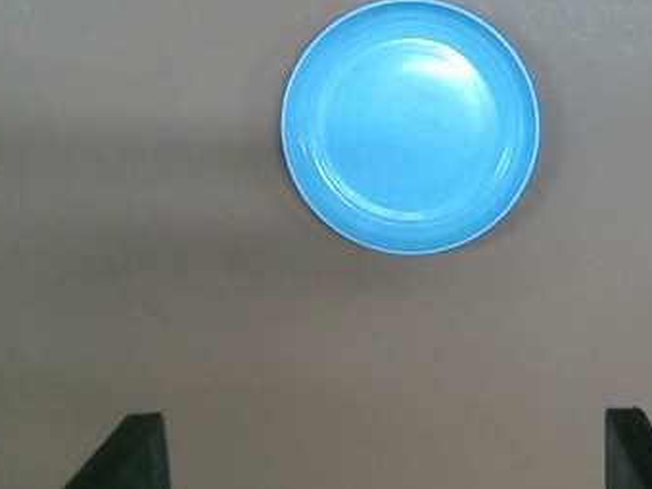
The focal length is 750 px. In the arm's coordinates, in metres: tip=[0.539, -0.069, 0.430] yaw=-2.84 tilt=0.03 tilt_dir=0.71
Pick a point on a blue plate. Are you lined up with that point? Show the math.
Blue plate: pixel (411, 127)
Going straight down, the gripper lands at: (432, 157)
Error right in the image ≈ -0.017 m
Error up in the image ≈ 0.024 m
Image right, in the arm's axes = (cos(yaw), sin(yaw)) = (cos(-2.84), sin(-2.84)) = (-0.955, -0.297)
Image up, in the arm's axes = (-sin(yaw), cos(yaw)) = (0.297, -0.955)
Move = error right · image right + error up · image up = -0.017 · (-0.955, -0.297) + 0.024 · (0.297, -0.955) = (0.023, -0.018) m
New position = tip + move = (0.539, -0.069) + (0.023, -0.018) = (0.562, -0.087) m
Distance to move = √(0.023² + (-0.018)²) = 0.029 m
Lined up (within 0.02 m)? 0.029 ≥ 0.02, so no
